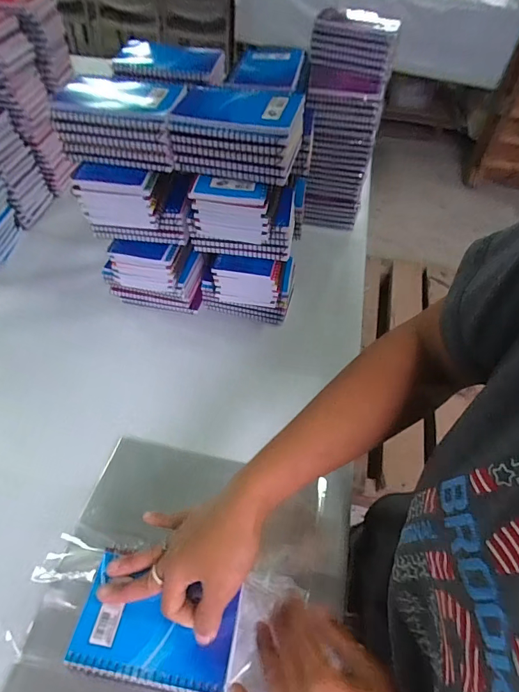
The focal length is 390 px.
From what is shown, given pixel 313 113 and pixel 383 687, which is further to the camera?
pixel 313 113

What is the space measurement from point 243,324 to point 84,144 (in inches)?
12.20

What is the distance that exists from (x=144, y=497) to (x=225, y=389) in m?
0.164

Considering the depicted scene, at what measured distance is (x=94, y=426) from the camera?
50.7 centimetres

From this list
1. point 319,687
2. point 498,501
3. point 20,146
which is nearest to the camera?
point 498,501

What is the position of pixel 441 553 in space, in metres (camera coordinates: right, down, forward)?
(0.107, 0.121, 0.230)

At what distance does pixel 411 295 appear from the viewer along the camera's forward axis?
5.347 ft

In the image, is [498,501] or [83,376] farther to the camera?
[83,376]

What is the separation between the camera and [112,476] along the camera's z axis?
454mm

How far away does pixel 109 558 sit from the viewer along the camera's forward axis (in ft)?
1.178

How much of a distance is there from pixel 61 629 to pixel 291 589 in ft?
0.720

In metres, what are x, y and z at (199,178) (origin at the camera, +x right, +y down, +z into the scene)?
(-0.068, -0.192, 0.451)

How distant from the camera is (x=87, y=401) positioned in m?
0.524

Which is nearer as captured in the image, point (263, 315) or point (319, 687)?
point (319, 687)

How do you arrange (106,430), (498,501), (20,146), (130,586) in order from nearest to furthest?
(498,501), (130,586), (106,430), (20,146)

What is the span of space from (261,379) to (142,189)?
28.1 centimetres

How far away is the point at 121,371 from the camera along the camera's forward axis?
54.7 cm

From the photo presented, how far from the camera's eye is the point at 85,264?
682 mm

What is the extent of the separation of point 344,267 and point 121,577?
0.578 m

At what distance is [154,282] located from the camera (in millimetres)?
564

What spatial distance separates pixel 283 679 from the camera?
11.07 inches

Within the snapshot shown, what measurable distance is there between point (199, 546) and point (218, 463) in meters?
0.168

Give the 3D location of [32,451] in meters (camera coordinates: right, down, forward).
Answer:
(-0.283, 0.131, 0.490)
